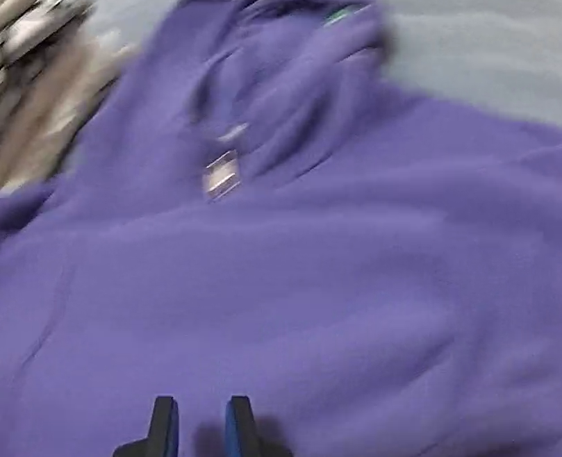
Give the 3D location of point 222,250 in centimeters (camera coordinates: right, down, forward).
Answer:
(-3.0, 1.1, 21.8)

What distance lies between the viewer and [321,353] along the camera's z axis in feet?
0.56

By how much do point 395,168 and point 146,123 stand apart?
18.2cm

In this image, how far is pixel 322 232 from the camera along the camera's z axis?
211 millimetres

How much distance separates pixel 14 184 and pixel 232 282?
0.23 meters

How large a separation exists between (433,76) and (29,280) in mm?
317

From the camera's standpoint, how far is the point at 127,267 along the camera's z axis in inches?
8.96

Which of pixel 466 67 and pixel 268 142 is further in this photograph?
pixel 466 67

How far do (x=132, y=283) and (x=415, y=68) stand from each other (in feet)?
0.83

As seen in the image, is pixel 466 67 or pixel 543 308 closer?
pixel 543 308

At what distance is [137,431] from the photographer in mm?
163

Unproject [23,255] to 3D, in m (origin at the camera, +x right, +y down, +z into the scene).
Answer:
(-0.177, 0.014, 0.256)

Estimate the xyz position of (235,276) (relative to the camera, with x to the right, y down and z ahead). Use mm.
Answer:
(-22, 24, 206)

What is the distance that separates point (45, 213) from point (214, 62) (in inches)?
7.08

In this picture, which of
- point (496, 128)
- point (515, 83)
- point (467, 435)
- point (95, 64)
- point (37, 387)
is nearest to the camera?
point (467, 435)

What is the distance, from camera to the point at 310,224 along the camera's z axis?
0.21 m

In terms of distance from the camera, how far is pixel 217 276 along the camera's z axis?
20.9 cm

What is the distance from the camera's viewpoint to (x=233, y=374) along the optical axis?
173 mm

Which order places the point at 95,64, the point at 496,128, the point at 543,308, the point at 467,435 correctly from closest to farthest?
the point at 467,435, the point at 543,308, the point at 496,128, the point at 95,64

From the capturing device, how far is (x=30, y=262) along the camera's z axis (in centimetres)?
25.2

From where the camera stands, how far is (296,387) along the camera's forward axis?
0.16 m

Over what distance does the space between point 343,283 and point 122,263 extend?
125mm
